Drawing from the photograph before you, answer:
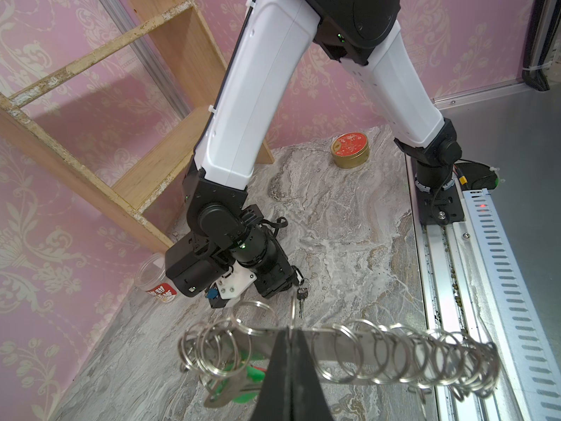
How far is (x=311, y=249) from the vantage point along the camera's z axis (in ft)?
1.67

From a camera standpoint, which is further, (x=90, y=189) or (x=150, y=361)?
(x=150, y=361)

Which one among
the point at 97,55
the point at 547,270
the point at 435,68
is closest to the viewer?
the point at 547,270

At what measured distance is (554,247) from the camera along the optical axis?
0.33 metres

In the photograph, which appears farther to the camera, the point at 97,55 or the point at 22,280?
the point at 22,280

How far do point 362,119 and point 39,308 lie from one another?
92.4cm

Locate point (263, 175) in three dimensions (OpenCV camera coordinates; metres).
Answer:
(-0.052, -0.105, 0.764)

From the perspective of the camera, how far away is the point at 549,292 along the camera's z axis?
0.30 metres

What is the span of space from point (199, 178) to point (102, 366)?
0.56 meters

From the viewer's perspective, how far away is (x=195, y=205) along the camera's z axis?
263 mm

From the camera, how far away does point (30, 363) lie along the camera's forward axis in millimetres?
521

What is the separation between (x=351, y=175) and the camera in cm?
60.0

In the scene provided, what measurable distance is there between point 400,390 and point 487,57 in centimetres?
71.6

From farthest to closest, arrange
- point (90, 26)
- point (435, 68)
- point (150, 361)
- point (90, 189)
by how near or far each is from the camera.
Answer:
point (90, 26) → point (435, 68) → point (150, 361) → point (90, 189)

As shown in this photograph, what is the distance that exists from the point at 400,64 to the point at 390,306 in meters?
0.33

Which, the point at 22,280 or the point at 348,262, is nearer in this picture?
the point at 348,262

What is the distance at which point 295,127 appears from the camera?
0.82 metres

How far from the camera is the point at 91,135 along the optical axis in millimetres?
643

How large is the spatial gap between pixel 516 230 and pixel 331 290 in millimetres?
315

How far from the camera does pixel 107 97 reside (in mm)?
682

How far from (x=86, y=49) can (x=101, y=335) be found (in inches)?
27.14

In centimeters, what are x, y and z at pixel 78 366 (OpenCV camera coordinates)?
(-46.8, 34.0, 58.0)

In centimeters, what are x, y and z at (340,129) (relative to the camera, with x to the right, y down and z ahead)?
(20.2, -25.1, 77.7)
